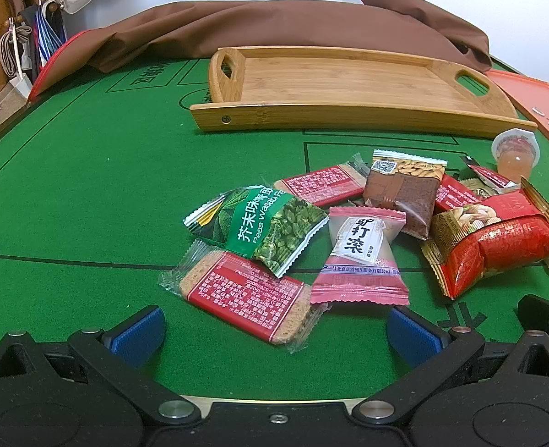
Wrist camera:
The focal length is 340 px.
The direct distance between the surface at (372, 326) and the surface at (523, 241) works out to 94mm.
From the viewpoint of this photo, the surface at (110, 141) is 301mm away.
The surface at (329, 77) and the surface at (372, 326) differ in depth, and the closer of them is the surface at (372, 326).
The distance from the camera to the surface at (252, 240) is 177mm.
